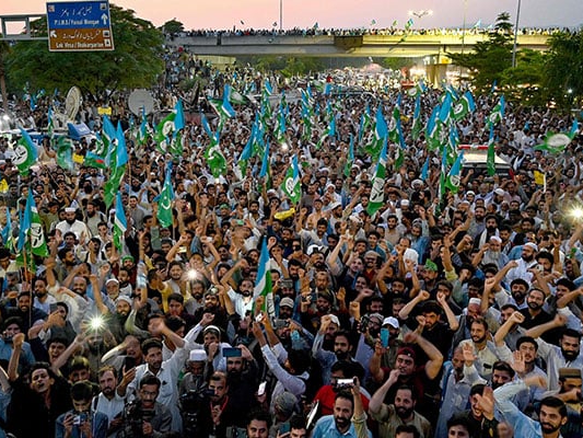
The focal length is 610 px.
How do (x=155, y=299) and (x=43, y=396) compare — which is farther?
(x=155, y=299)

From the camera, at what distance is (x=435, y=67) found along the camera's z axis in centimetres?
6280

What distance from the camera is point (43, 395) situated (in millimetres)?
4507

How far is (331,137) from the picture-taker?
20.5 meters

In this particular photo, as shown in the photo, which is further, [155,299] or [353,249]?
[353,249]

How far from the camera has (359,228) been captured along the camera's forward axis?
8750mm

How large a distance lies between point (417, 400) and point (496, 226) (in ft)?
14.1

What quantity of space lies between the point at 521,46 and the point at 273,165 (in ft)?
142

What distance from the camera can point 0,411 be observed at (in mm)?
4526

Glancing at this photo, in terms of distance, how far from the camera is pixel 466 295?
668 centimetres

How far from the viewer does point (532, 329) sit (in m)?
5.27

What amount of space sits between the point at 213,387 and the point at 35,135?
1493cm

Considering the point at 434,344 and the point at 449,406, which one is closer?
the point at 449,406

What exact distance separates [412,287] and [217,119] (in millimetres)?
21229

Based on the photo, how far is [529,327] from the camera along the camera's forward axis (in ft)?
18.2

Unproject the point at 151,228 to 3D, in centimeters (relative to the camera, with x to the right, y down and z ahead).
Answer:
(-211, 14, 915)

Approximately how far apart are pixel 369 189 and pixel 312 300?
16.4ft

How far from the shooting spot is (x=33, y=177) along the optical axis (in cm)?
1313

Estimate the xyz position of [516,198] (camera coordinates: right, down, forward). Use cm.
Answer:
(406, -36, 1106)

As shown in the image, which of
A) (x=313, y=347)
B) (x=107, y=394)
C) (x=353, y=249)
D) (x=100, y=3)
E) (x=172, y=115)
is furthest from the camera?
(x=100, y=3)

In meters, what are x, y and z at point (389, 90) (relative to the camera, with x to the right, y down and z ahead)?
(7.54, -9.85, 46.90)

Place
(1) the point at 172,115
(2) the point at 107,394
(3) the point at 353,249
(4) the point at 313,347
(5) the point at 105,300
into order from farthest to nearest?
(1) the point at 172,115 → (3) the point at 353,249 → (5) the point at 105,300 → (4) the point at 313,347 → (2) the point at 107,394

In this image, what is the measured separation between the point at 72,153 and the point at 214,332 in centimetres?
1155
